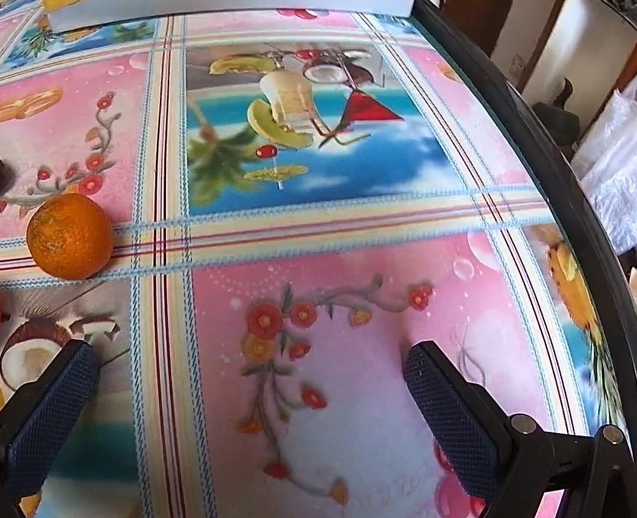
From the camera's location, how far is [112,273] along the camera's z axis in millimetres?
119

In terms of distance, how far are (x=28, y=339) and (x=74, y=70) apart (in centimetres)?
17.2

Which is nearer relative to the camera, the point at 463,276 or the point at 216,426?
the point at 216,426

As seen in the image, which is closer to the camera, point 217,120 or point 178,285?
point 178,285

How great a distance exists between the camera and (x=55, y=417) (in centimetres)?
7.0

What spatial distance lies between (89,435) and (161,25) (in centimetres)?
25.2

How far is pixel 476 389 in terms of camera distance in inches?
3.44

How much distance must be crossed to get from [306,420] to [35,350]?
96 millimetres

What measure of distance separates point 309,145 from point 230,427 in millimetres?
121

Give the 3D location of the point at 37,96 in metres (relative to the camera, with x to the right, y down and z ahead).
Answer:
(-0.162, -0.096, 0.157)

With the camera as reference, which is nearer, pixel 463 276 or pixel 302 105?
pixel 463 276

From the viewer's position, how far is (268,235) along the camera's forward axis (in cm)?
13.7

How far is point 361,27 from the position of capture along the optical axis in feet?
0.764

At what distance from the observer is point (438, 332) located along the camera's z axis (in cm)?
12.9

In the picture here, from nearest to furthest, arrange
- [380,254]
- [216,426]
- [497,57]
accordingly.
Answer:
1. [216,426]
2. [380,254]
3. [497,57]

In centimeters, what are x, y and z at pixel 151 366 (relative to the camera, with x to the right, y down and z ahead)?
(-5.2, 3.5, 10.7)

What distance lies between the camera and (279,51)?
0.200 meters

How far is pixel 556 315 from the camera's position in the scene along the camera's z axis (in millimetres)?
139

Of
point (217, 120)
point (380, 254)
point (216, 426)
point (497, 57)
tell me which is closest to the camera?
point (216, 426)

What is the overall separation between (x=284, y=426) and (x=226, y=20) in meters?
0.249

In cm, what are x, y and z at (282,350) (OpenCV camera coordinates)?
(-1.1, 3.0, 11.8)

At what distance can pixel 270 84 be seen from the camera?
0.599ft

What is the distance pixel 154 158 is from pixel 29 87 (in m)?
0.122
